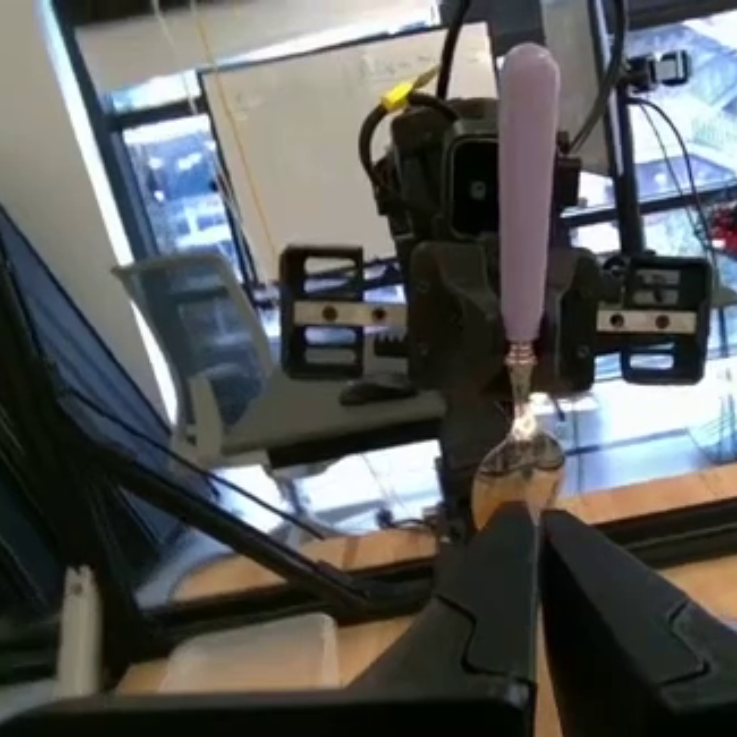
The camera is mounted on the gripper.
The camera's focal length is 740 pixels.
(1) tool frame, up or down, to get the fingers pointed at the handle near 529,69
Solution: up
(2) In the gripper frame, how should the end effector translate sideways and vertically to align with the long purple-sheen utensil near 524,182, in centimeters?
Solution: 0.2 to the right and 4.2 up
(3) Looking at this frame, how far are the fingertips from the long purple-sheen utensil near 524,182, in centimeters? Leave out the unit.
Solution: 13.0
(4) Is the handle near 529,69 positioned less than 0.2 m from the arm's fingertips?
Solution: yep
